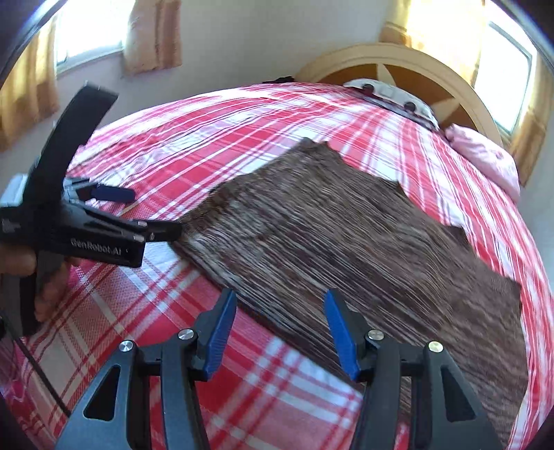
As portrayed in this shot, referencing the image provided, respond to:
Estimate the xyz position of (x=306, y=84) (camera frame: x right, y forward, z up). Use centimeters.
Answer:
(16.7, 105.8, 94.9)

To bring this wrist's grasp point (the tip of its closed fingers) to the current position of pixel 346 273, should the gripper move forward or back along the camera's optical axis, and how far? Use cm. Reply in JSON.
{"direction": "forward", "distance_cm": 4.1}

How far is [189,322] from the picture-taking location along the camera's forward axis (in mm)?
130

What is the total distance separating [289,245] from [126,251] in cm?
12.9

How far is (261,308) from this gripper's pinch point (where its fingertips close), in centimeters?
2.4

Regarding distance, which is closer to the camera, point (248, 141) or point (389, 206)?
point (389, 206)

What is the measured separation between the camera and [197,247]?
0.170m

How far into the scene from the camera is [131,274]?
0.144 metres

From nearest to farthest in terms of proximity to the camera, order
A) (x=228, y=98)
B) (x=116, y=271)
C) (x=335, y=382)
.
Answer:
1. (x=335, y=382)
2. (x=116, y=271)
3. (x=228, y=98)

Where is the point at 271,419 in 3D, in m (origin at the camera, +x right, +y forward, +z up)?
(-0.004, 0.092, -0.108)

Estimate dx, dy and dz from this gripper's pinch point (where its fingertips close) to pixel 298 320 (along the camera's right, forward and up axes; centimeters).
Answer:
(1.3, 1.3, -2.2)

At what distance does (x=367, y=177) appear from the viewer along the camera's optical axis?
10.77 inches

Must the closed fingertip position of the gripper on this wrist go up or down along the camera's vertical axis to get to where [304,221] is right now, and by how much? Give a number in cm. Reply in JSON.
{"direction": "up", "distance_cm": 5.2}

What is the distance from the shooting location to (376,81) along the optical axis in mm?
966

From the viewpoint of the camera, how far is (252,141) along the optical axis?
0.336 m

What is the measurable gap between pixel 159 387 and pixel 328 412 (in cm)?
10.8

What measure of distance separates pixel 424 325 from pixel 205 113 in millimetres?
566

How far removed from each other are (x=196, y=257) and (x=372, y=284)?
14.8cm

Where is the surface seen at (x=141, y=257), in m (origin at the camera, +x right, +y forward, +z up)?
(-0.082, 0.108, -0.012)

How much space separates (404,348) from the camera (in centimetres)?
6.8

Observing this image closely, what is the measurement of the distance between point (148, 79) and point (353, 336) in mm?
1581

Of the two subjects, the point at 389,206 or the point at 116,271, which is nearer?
the point at 116,271

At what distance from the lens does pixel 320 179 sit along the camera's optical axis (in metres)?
0.250

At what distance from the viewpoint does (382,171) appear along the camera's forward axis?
32.9cm

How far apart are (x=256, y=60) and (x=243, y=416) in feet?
7.598

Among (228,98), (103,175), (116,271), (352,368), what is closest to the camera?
(352,368)

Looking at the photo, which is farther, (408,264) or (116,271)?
(408,264)
